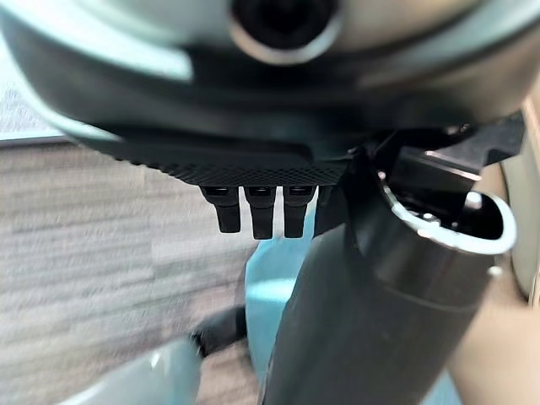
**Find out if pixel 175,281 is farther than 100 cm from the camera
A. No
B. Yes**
A

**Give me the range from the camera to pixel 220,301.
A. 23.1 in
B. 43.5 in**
A

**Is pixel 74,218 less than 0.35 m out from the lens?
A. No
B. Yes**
A

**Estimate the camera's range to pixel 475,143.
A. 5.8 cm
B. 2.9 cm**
A

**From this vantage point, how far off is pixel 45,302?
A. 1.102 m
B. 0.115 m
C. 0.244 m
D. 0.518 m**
D

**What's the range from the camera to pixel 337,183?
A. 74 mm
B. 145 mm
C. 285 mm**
A

